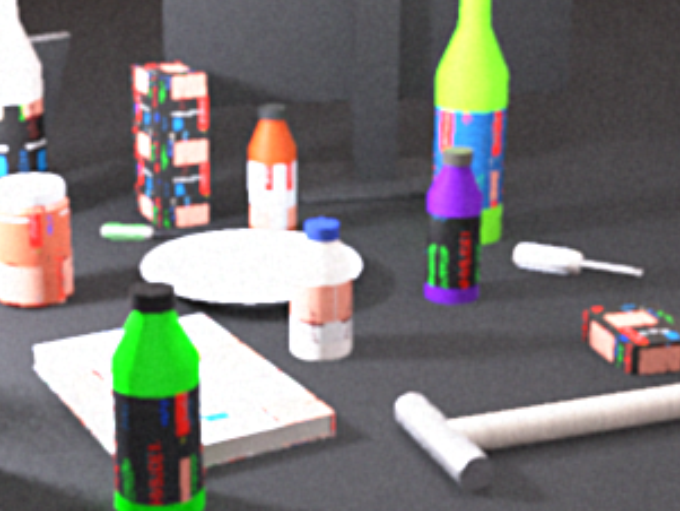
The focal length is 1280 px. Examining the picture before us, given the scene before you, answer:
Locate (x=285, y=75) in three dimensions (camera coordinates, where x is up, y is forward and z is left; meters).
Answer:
(0.225, 1.605, 0.068)

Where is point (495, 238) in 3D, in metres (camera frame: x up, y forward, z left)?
(0.019, 1.450, -0.174)

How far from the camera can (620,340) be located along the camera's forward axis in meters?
1.108

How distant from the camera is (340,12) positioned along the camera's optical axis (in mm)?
1595

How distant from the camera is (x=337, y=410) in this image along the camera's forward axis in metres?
1.024

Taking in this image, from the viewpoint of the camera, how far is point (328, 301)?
110.4cm

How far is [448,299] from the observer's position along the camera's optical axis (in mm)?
1256

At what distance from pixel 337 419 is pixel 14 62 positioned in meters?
0.645

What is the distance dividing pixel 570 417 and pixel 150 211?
69.4 centimetres

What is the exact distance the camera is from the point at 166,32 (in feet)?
5.104

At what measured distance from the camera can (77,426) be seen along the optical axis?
3.244ft

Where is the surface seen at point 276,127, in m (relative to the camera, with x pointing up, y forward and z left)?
(0.140, 1.406, 0.070)

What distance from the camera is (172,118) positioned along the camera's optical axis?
144.8cm

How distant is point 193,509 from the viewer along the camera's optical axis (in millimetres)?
858
